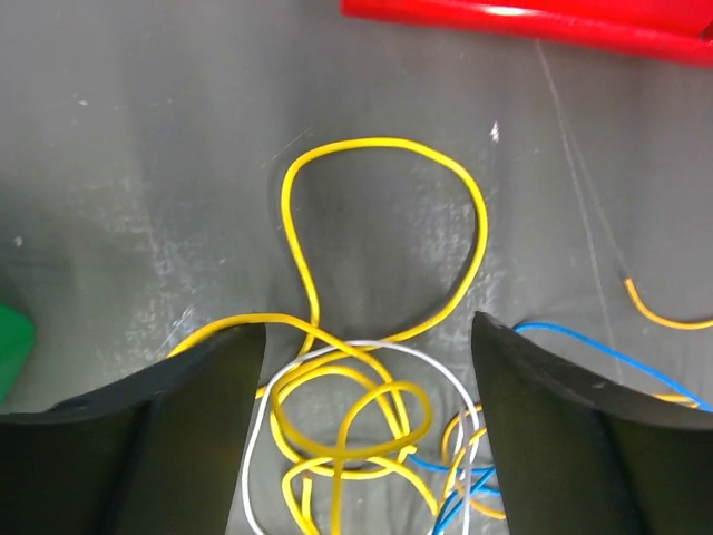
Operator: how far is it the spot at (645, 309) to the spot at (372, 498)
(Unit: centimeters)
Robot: 13.8cm
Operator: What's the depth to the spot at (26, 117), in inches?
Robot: 5.4in
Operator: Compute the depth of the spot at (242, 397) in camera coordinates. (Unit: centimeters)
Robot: 12.5cm
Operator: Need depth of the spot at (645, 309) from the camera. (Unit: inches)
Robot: 6.9in
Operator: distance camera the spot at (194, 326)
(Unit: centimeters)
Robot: 15.9cm
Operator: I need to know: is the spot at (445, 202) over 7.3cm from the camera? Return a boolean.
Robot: True
